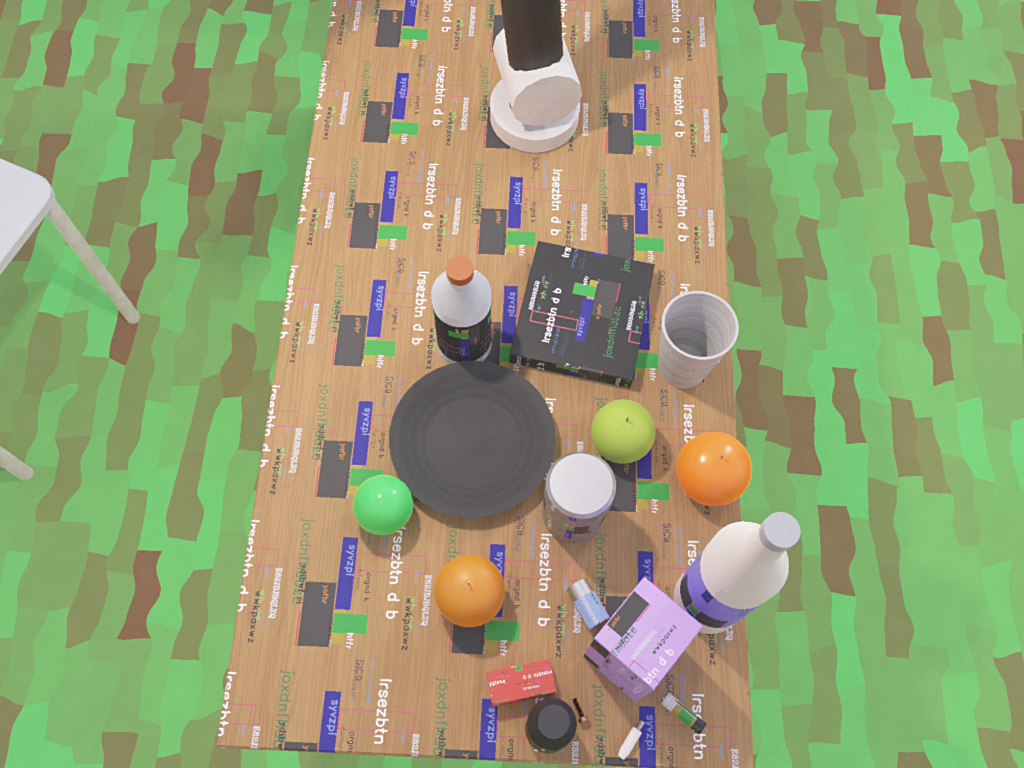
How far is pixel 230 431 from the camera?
6.324 ft

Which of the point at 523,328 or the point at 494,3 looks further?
the point at 494,3

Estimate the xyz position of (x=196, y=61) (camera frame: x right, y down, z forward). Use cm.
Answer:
(-75.8, -77.5, 230.0)

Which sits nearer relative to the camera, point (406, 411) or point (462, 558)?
point (462, 558)

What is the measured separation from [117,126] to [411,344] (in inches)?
55.61

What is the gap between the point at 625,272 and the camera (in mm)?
1203

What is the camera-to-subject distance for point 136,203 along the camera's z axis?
7.015ft

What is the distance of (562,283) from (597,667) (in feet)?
1.515

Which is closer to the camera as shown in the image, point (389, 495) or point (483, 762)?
point (389, 495)

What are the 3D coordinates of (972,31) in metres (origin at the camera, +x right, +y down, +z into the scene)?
(1.144, -0.876, 2.380)

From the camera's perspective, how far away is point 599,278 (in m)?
1.199

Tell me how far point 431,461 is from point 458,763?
810 mm

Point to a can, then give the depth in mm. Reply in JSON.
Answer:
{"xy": [577, 496], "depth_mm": 998}

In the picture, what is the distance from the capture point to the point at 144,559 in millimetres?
1822

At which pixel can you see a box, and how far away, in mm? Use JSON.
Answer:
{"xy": [642, 640], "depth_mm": 922}

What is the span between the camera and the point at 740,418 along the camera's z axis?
6.424ft

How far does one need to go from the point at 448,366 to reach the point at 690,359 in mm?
288

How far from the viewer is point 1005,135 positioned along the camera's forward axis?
2255mm

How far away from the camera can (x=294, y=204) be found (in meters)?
2.144
